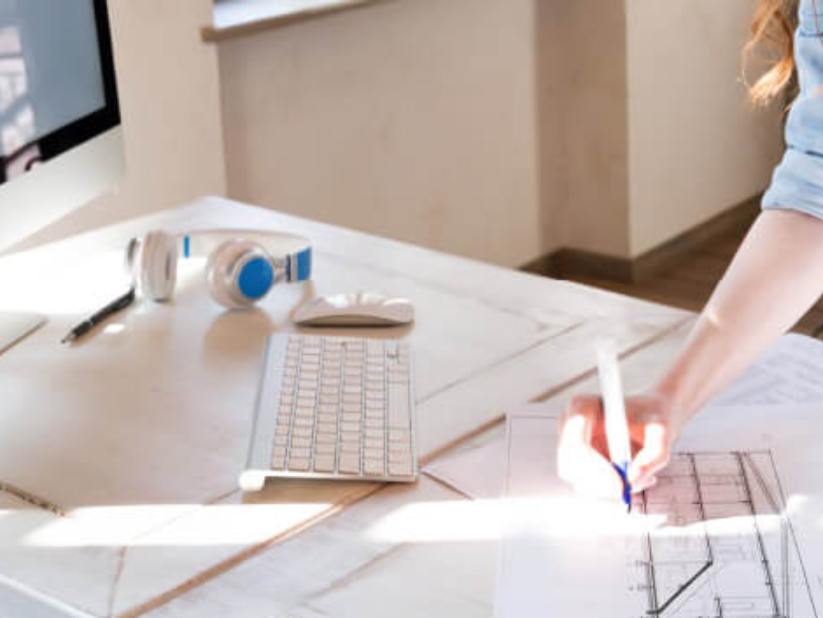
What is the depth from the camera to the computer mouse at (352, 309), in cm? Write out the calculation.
Opposite edges: (291, 313), (414, 313)
True size across the view ≈ 11.8 cm
Apparent size = 414 − 291 = 123 px
Focal length ≈ 1610 px
Depth = focal length × true size / apparent size = 1610 × 11.8 / 123 = 154.5 cm
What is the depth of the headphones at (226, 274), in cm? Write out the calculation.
Opposite edges: (126, 265), (312, 273)
True size across the view ≈ 18.5 cm
Apparent size = √((312 − 126)² + (273 − 265)²) = 186 px
Depth = focal length × true size / apparent size = 1610 × 18.5 / 186 = 160.1 cm
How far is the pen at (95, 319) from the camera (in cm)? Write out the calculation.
Opposite edges: (63, 342), (136, 292)
True size across the view ≈ 8.5 cm
Apparent size = √((136 − 63)² + (342 − 292)²) = 88 px
Depth = focal length × true size / apparent size = 1610 × 8.5 / 88 = 155.5 cm
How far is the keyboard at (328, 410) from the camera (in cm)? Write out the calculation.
Opposite edges: (252, 411), (415, 411)
True size across the view ≈ 13.4 cm
Apparent size = 415 − 252 = 163 px
Depth = focal length × true size / apparent size = 1610 × 13.4 / 163 = 132.4 cm
